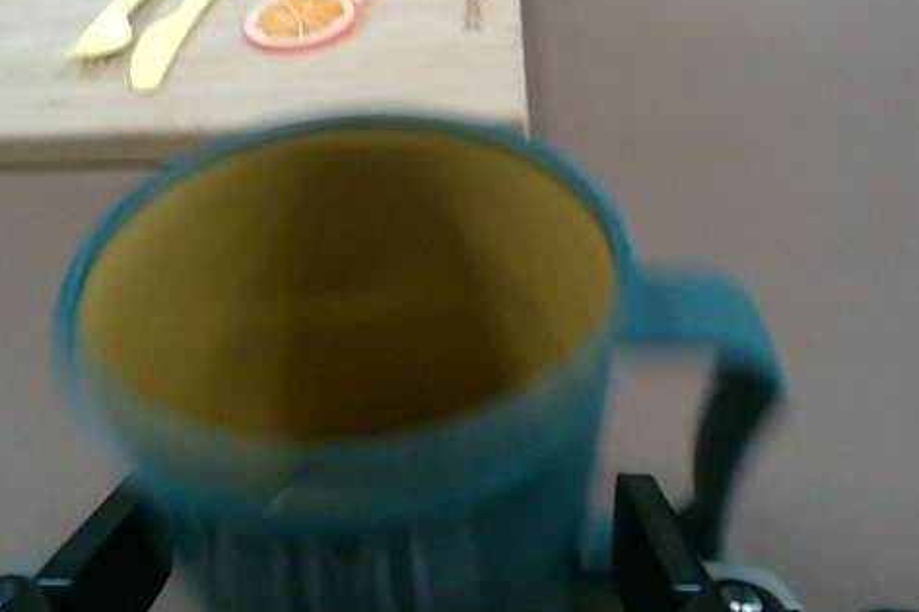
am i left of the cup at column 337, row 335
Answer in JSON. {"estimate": false}
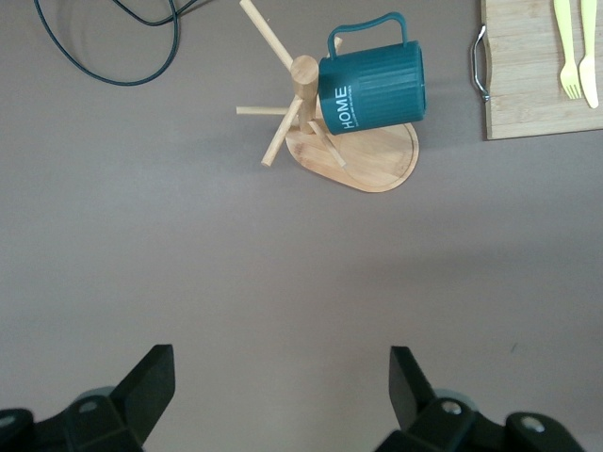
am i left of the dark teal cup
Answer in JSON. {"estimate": true}
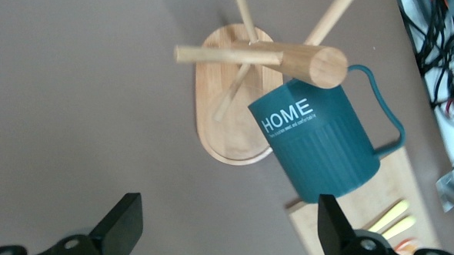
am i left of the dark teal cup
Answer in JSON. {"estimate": true}
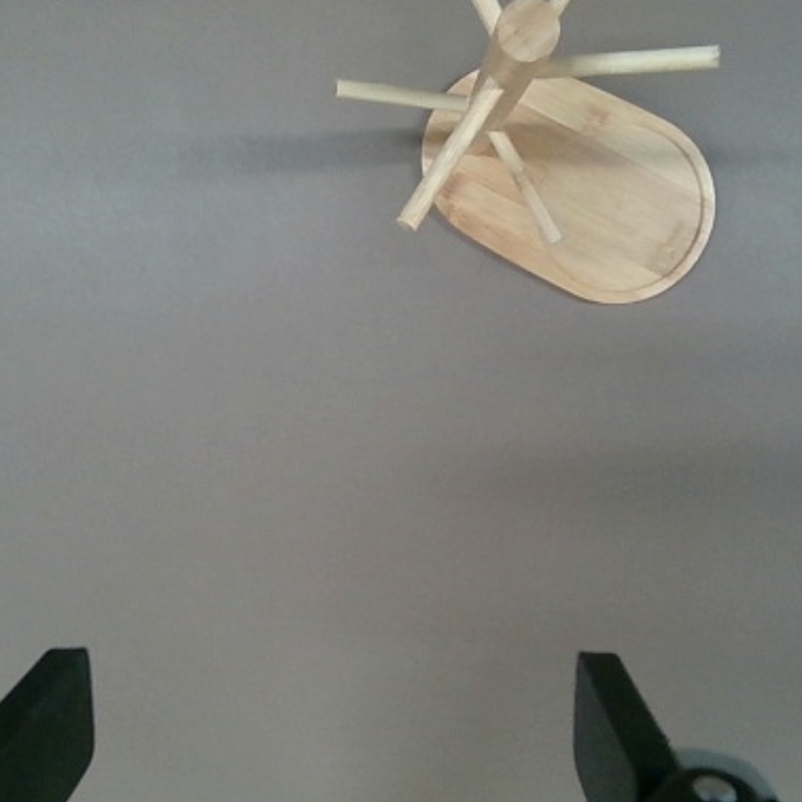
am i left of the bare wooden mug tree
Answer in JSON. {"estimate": true}
